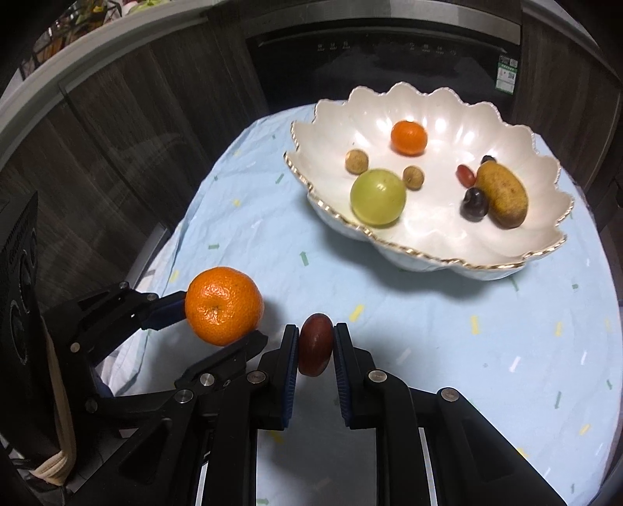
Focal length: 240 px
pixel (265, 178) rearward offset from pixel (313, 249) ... 6 centimetres
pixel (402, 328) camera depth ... 16 centimetres
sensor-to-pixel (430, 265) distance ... 13 centimetres
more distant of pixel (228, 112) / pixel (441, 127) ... pixel (228, 112)
